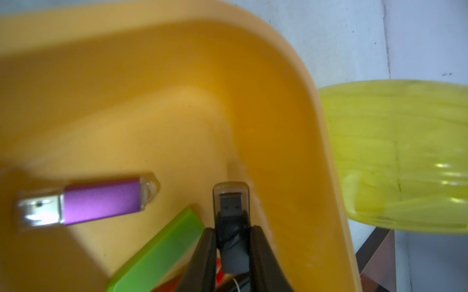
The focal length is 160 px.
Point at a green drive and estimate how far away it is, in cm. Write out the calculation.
Location: (162, 250)
Edges: (144, 245), (168, 271)
Span in the image = √((168 - 144)² + (271 - 245)²) = 35 px
Physical span ≈ 2.1 cm
Distance from the camera = focal length × physical span / span in the image = 160 × 2.1 / 35 = 9.6 cm
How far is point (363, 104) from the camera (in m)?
0.088
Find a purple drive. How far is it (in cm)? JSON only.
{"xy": [101, 200], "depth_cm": 8.2}
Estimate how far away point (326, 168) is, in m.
0.081
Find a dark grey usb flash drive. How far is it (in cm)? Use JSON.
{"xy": [231, 209], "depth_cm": 7.7}
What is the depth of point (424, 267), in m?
0.355
